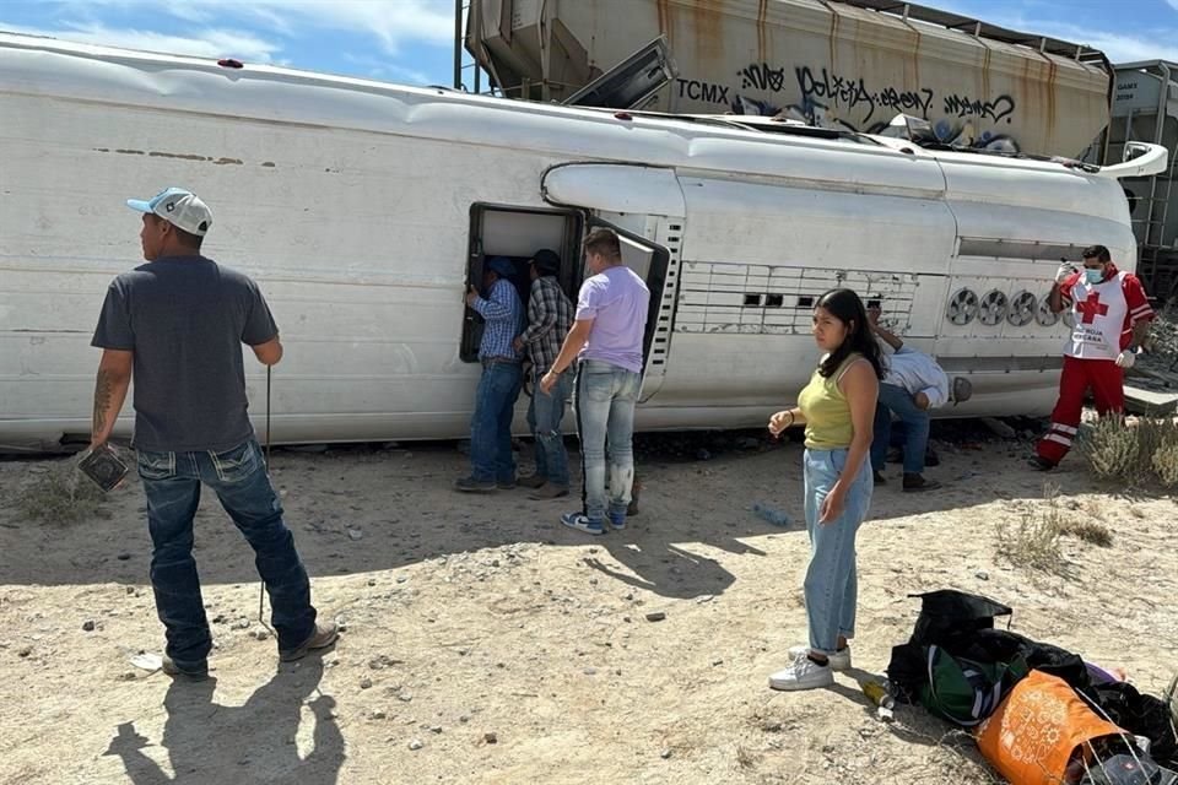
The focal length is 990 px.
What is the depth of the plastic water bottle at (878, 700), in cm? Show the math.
Opposite edges: (868, 680), (890, 722)
Physical size: about 17.3 cm
Apparent size = sqrt((890 - 868)^2 + (722 - 680)^2) = 47 px
Distance = focal length * physical size / apparent size = 990 * 17.3 / 47 = 364.4 cm
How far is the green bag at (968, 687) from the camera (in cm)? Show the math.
Opposite edges: (926, 670), (1028, 670)
Physical size: about 34.5 cm
Apparent size = 1028 - 926 = 102 px
Distance = focal length * physical size / apparent size = 990 * 34.5 / 102 = 334.9 cm
